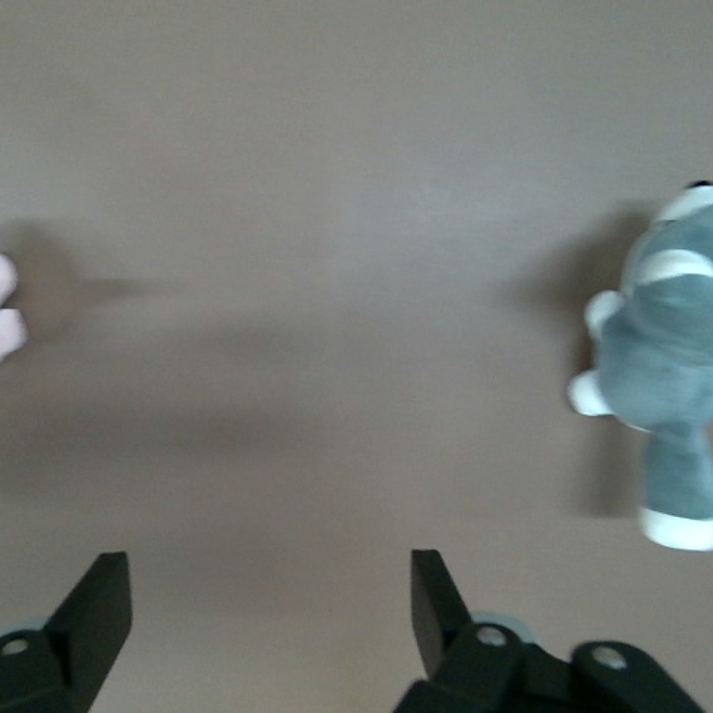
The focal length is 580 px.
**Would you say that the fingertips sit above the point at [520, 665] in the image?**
Yes.

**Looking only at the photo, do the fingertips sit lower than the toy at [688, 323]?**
Yes.

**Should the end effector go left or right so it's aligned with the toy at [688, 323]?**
Right.

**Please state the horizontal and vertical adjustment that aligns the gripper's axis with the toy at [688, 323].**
Right 264mm, then up 58mm.

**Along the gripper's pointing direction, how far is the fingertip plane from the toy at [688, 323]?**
Roughly 219mm.

